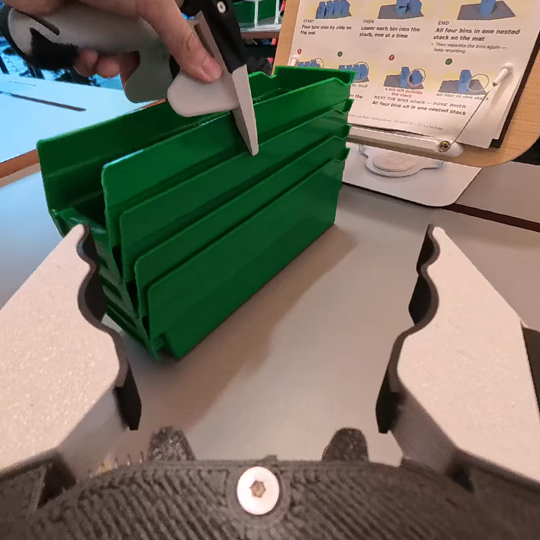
Along the viewing direction, how far away is the point at 58,257? Measure in centimeters. A rough figure will do.
10cm
Along the viewing direction, how far away is the point at 136,178? Measure in centimeters. A rough figure will do.
21cm
Along the viewing direction, how far away is the point at 316,6? Measure in centimeters. A rough figure will do.
44cm
Along the viewing direction, how far away is the point at 434,203? Measure in centimeters. A rough figure will do.
47cm
Along the viewing direction, how far away is the point at 231,434? Measure in centimeters. A rough figure will do.
28cm
